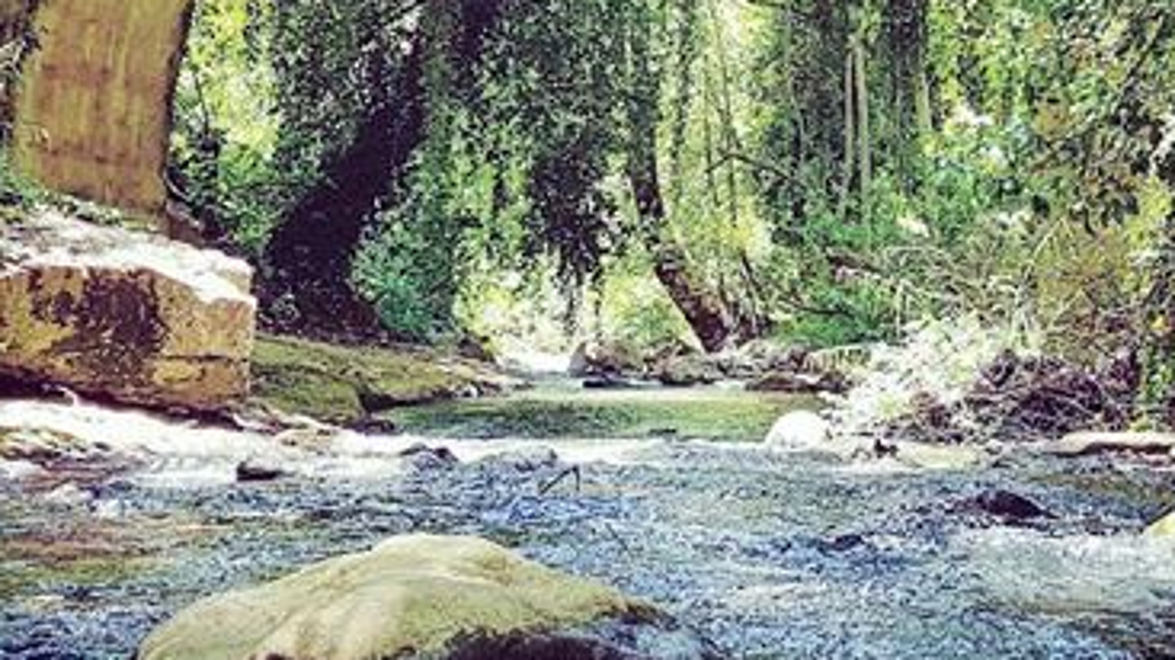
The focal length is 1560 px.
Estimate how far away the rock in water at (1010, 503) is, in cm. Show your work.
Opposite edges: (965, 496), (1048, 519)
Physical size ≈ 26.5 cm
Apparent size = sqrt((1048 - 965)^2 + (519 - 496)^2) = 86 px
Depth = focal length * physical size / apparent size = 1560 * 26.5 / 86 = 480.7 cm
